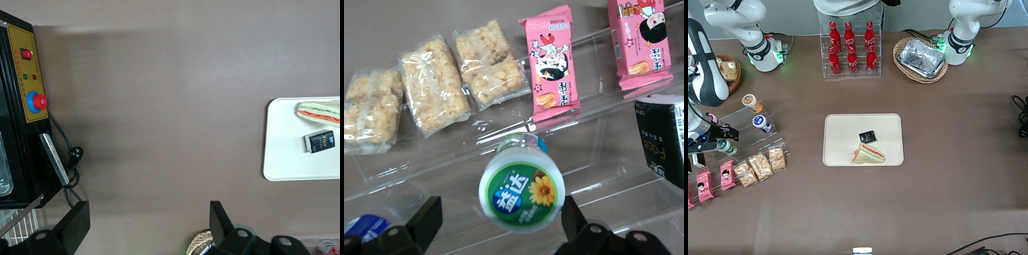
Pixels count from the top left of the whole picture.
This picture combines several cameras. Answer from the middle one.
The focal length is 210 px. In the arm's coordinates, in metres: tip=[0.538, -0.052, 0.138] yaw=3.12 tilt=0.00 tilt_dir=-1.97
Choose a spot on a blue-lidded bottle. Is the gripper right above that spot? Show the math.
Blue-lidded bottle: pixel (366, 225)
Where the gripper would land: (503, 198)
Gap right in the image ~ -0.138 m
Gap up in the image ~ -0.045 m
Image right, in the arm's axes = (cos(yaw), sin(yaw)) = (cos(3.12), sin(3.12)) = (-1.000, 0.022)
Image up, in the arm's axes = (-sin(yaw), cos(yaw)) = (-0.022, -1.000)
Move = gap right * image right + gap up * image up = -0.138 * (-1.000, 0.022) + (-0.045) * (-0.022, -1.000) = (0.139, 0.042) m
Target = tip + move = (0.538, -0.052) + (0.139, 0.042) = (0.677, -0.010) m
Distance to move = sqrt(0.139**2 + 0.042**2) = 0.145 m
Lined up (within 0.02 m)? 0.145 >= 0.02, so no
